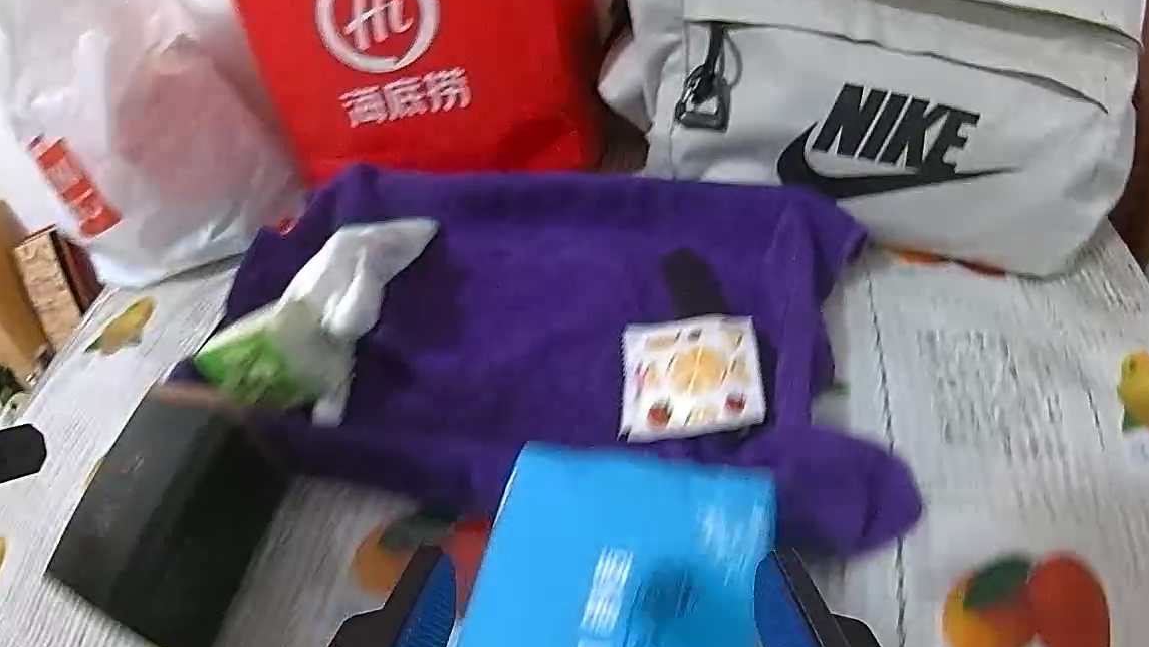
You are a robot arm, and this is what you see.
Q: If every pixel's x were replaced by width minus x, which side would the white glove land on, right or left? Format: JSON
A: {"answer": "right"}
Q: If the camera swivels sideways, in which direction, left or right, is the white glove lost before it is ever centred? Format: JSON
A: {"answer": "right"}
